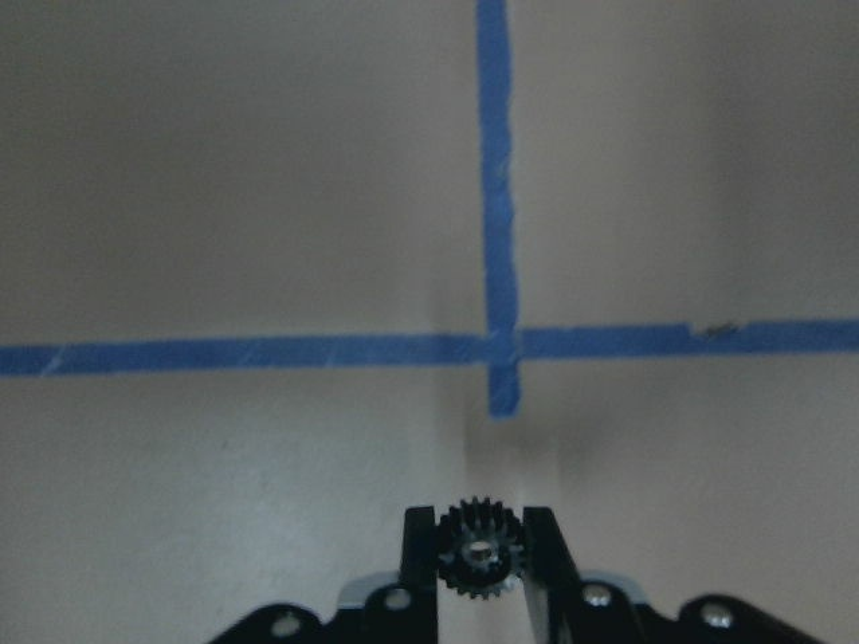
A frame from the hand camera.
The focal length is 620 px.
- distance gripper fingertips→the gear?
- around 1.4cm
